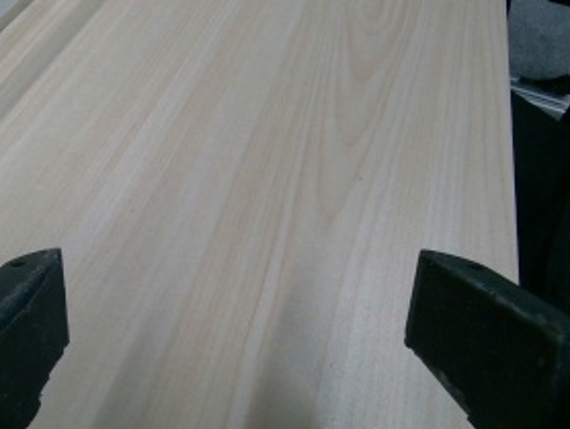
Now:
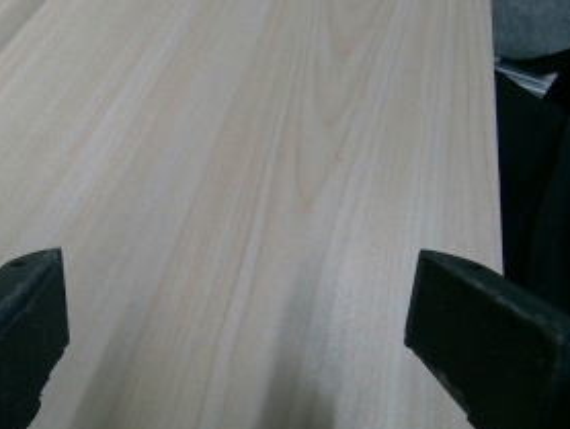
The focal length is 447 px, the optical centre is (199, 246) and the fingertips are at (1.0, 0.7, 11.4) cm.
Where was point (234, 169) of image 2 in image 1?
[259, 186]
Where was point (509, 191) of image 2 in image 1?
[526, 212]
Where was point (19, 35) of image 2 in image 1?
[58, 59]
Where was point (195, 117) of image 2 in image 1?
[222, 137]
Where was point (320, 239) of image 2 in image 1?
[341, 253]
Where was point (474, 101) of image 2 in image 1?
[490, 123]
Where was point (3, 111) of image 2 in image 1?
[43, 130]
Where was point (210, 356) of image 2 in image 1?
[236, 360]
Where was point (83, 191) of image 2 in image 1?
[117, 205]
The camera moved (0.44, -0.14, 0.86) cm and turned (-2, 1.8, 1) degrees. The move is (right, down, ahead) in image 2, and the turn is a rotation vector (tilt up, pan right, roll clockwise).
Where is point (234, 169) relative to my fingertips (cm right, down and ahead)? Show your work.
In image 1: (259, 186)
Lens distortion: small
Corrected for the turn = (259, 186) rotated by (2, -1.8, -1) degrees = (244, 169)
Parallax in x = 244 - 234 = 10 px
Pixels from centre = 244 - 199 = 45 px
Depth = (focal length · move right - pixels from centre · move ahead) / parallax = (447 · 0.44 - 45 · 0.86) / 10 = (196.68 - 38.7) / 10 = 157.98 / 10 = 15.8 cm
Right of the camera = (x - centre x) · depth / focal length = (234 - 199) · 15.8 / 447 = 1.2 cm
Down from the camera = (y - centre y) · depth / focal length = (169 - 246) · 15.8 / 447 = -2.7 cm
From the fingertips = (right, down, depth) - fingertips = (1.2, -2.7, 15.8) - (1.0, 0.7, 11.4) = (0.2, -3.4, 4.4) cm
If I closed now, would that point be between the fingertips? no
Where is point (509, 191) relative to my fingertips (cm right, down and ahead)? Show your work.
In image 1: (526, 212)
Lens distortion: small
Corrected for the turn = (526, 212) rotated by (2, -1.8, -1) degrees = (505, 192)
Parallax in x = 505 - 509 = -4 px, too small to triangulate
Depth ≈ 25.8 cm
Right of the camera ≈ 18.1 cm
Down from the camera ≈ -3.2 cm
From the fingertips = (right, down, depth) - fingertips = (18.1, -3.2, 25.8) - (1.0, 0.7, 11.4) = (17.1, -3.9, 14.4) cm
If I closed now, would that point be between the fingertips? no
